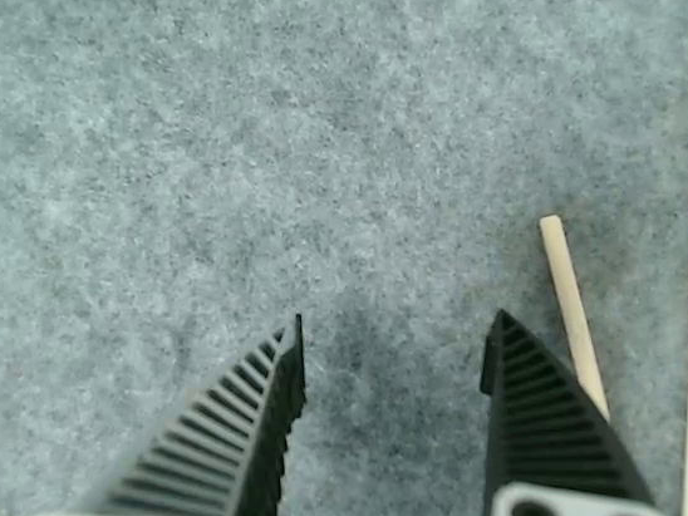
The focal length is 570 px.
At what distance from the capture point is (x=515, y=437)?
93 mm

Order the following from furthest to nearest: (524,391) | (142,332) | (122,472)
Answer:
(142,332) → (524,391) → (122,472)

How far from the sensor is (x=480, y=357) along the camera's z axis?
0.159 metres

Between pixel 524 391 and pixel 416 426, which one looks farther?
pixel 416 426

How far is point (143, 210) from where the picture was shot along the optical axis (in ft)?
0.508

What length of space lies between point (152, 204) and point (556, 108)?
0.390 feet

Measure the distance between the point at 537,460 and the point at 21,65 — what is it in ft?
0.519

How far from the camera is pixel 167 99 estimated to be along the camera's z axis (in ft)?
0.519

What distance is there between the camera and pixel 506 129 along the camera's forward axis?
0.543 feet

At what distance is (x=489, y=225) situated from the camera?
0.534 ft

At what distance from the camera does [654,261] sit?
0.166 metres

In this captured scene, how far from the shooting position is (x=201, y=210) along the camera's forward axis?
0.512 ft

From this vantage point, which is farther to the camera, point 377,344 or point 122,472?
point 377,344

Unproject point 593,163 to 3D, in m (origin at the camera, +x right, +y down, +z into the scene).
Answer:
(0.074, -0.028, 0.167)

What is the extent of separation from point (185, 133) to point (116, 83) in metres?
0.023

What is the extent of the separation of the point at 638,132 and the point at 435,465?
0.115 metres

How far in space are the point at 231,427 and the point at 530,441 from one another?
0.163 feet

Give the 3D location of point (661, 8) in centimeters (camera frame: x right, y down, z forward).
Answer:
(9.7, -7.7, 17.3)

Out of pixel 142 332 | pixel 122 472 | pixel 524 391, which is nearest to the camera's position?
pixel 122 472

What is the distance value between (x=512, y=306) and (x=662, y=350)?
0.155ft

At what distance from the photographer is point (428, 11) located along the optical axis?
166mm

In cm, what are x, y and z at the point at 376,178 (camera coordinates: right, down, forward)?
(0.9, -2.2, 16.1)

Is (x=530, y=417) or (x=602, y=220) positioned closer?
(x=530, y=417)
